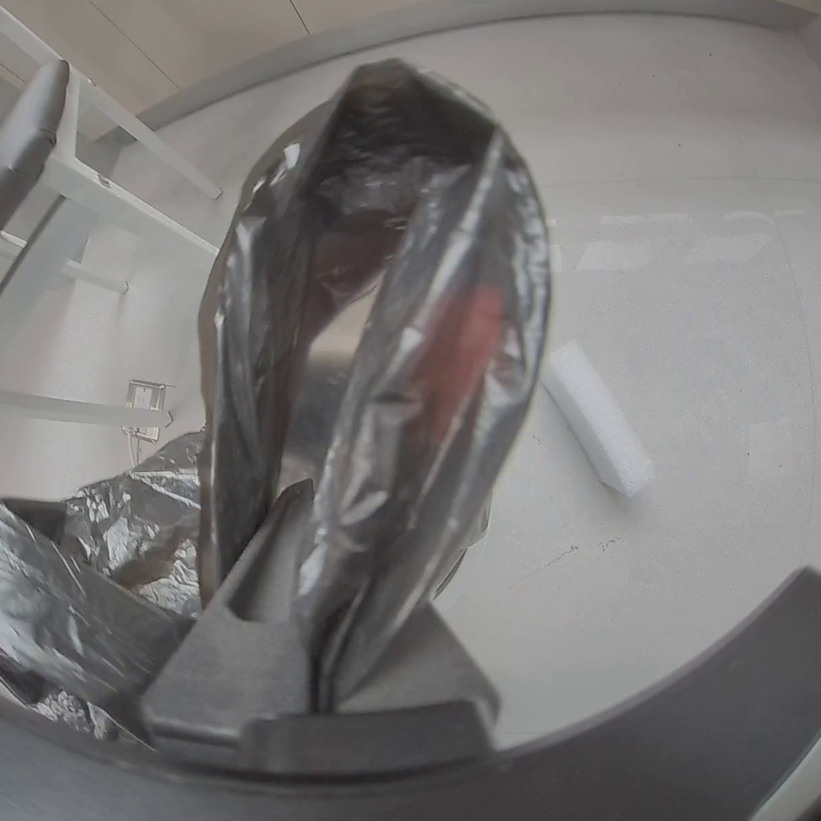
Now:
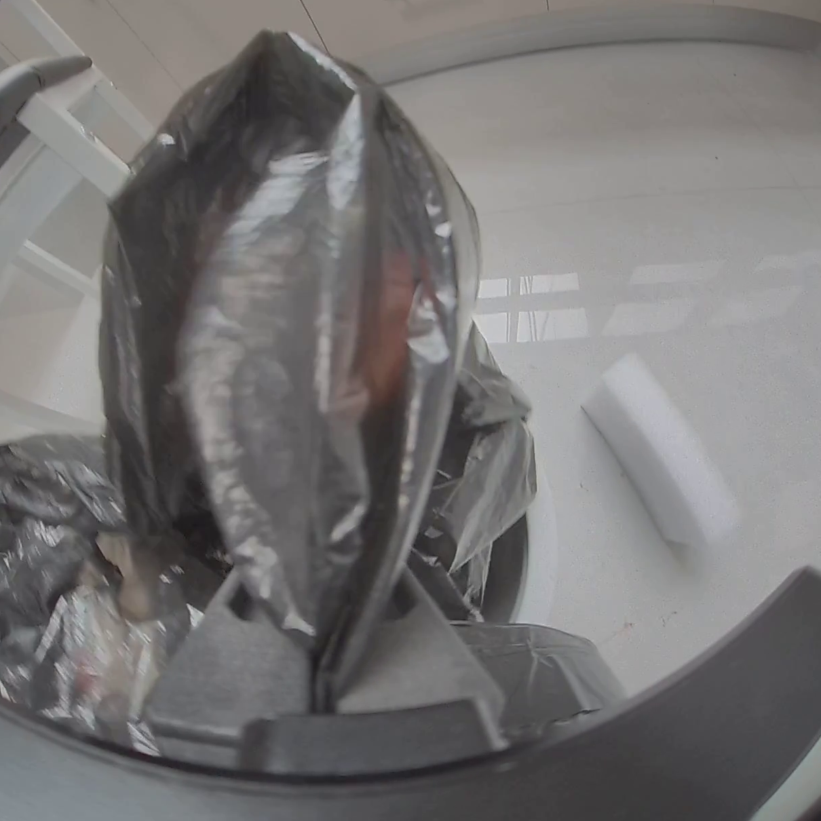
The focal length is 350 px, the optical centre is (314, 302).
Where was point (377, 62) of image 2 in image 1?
[351, 29]
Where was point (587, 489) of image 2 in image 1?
[539, 439]
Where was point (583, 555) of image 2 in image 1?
[535, 490]
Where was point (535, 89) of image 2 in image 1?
[509, 62]
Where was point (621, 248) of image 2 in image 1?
[579, 233]
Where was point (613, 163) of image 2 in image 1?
[580, 147]
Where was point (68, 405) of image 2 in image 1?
[73, 391]
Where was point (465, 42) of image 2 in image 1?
[442, 10]
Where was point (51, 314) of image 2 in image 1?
[45, 296]
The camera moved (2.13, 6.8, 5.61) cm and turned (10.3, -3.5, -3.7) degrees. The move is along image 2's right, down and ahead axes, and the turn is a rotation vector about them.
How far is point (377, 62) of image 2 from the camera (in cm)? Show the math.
In image 1: (351, 29)
Lens distortion: too large to triangulate
Estimated depth: about 68.8 cm
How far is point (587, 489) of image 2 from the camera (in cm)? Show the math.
In image 1: (539, 439)
Lens distortion: too large to triangulate
Estimated depth: about 25.9 cm
